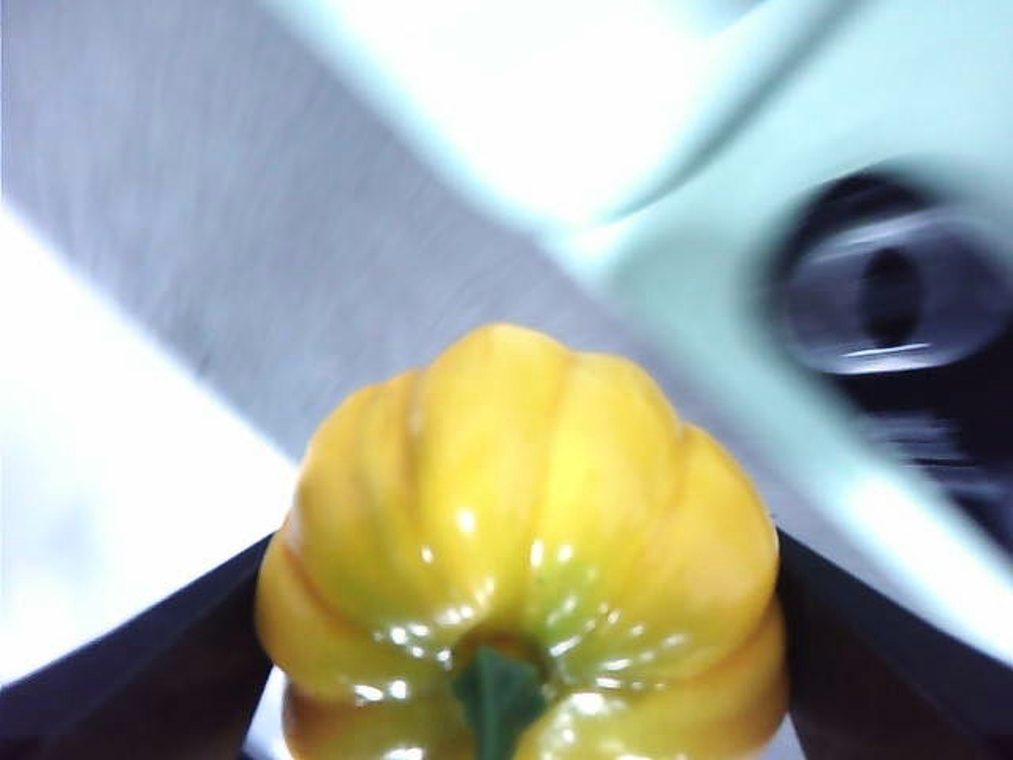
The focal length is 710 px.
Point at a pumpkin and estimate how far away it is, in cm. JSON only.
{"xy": [519, 547], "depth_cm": 8.3}
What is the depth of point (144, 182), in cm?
26.6
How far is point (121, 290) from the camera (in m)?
0.281
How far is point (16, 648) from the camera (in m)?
0.347
